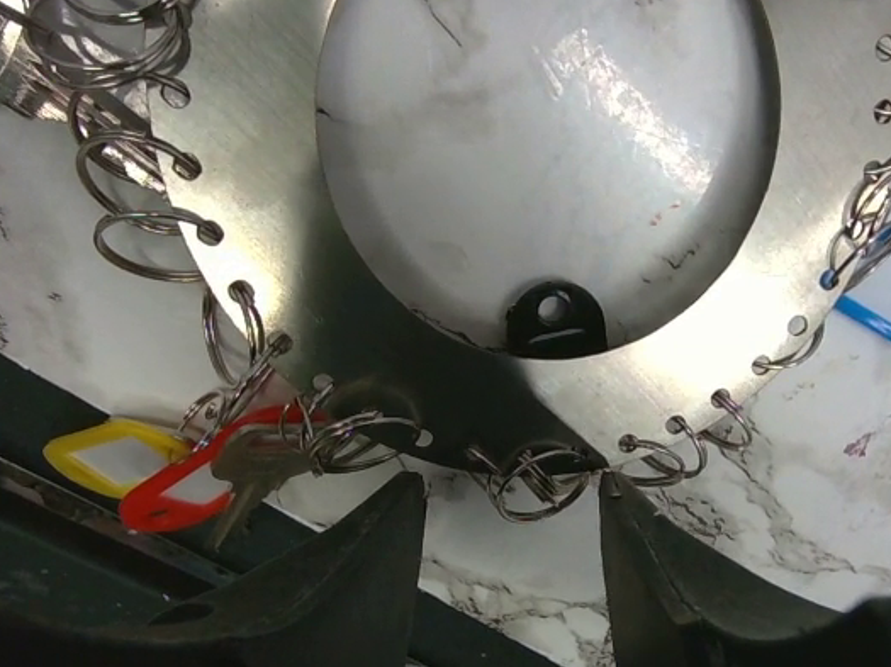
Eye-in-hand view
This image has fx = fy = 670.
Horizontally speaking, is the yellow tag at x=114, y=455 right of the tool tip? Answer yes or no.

no

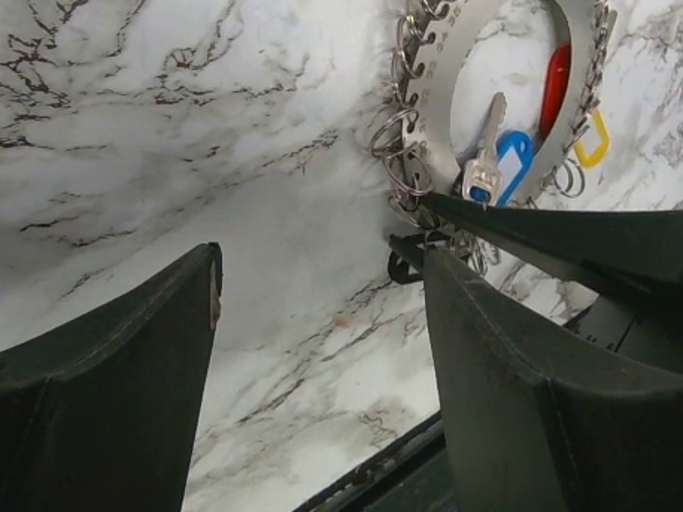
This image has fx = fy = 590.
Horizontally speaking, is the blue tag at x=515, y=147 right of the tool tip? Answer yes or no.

yes

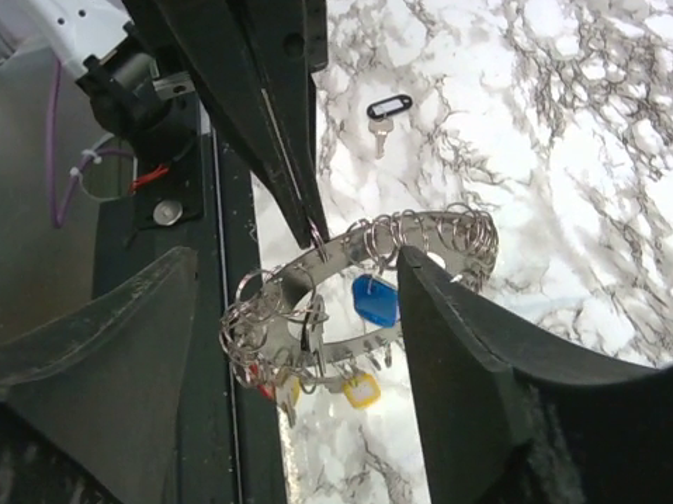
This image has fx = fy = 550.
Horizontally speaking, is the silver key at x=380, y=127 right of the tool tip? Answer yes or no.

yes

